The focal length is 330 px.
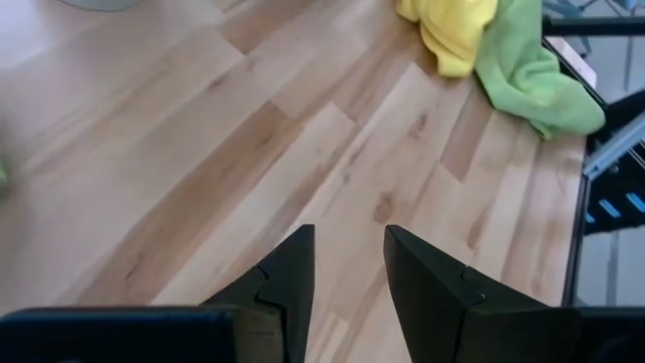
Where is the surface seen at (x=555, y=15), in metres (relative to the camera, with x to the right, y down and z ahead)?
(0.358, -0.262, 0.501)

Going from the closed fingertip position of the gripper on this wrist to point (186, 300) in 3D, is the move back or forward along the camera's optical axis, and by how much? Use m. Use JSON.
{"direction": "forward", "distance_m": 0.113}

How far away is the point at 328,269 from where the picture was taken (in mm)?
274

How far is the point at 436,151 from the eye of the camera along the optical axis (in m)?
0.380

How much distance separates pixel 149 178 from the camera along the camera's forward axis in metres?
0.238

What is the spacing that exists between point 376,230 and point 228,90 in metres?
0.186

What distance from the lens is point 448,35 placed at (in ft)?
1.394

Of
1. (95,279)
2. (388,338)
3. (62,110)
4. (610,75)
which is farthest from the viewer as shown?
(610,75)

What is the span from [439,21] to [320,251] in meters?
0.340

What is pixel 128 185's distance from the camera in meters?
0.231

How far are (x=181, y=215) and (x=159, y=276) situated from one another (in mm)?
45

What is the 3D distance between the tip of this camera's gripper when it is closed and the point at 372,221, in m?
0.204

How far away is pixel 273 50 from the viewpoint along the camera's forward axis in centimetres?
32.7

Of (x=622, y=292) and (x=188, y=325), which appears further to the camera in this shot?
(x=622, y=292)

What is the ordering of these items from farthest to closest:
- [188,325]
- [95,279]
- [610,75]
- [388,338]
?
[610,75]
[388,338]
[95,279]
[188,325]

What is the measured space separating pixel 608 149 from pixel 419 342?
23.55 inches

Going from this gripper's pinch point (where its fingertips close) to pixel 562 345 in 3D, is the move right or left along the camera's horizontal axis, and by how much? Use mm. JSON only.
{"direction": "right", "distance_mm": 18}

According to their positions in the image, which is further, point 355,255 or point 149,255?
point 355,255

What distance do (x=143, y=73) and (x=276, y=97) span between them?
112 mm

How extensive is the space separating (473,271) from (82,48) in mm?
307

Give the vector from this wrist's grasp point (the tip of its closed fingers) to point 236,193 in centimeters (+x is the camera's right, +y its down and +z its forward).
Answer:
(-8.1, -1.2, 15.3)

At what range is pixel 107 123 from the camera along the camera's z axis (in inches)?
9.38

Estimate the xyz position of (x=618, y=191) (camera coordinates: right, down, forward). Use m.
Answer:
(0.542, 0.012, 0.596)

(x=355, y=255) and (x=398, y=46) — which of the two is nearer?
(x=355, y=255)

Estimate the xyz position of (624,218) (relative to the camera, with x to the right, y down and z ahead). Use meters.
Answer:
(0.576, 0.065, 0.621)

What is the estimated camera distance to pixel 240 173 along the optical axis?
0.269m

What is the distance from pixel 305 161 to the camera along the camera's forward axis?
0.300 metres
